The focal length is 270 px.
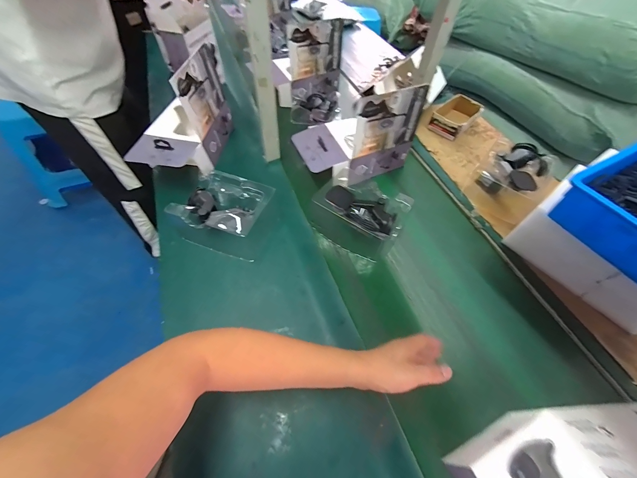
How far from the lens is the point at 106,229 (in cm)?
153.7

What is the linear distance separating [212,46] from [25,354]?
1.874m

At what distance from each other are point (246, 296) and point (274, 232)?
0.507 feet

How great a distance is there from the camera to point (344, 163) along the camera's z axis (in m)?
0.698

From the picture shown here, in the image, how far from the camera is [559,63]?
1282mm

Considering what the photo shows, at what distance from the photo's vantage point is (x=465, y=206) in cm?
71.9

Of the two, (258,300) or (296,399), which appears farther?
(258,300)

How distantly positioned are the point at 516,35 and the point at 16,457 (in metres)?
2.152

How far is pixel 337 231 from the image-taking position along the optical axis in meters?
0.650

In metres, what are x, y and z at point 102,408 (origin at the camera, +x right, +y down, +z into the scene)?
(-0.191, 0.150, 0.242)

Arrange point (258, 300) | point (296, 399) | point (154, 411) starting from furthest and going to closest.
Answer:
point (258, 300) → point (296, 399) → point (154, 411)

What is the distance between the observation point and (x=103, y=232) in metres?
1.546

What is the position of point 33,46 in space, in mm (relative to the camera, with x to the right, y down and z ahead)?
(-636, -430, 611)

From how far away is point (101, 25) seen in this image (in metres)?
0.656

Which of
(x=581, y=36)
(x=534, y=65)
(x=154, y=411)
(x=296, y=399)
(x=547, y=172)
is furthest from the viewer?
(x=534, y=65)

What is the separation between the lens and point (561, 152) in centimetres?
135.1

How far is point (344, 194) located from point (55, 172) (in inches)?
69.59

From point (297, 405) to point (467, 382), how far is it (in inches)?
12.83

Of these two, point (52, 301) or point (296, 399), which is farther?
point (52, 301)

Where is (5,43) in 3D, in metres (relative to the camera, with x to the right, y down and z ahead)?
(-0.682, -0.425, 0.597)

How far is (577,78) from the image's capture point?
1.237 m

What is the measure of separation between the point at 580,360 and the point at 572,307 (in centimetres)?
13.3
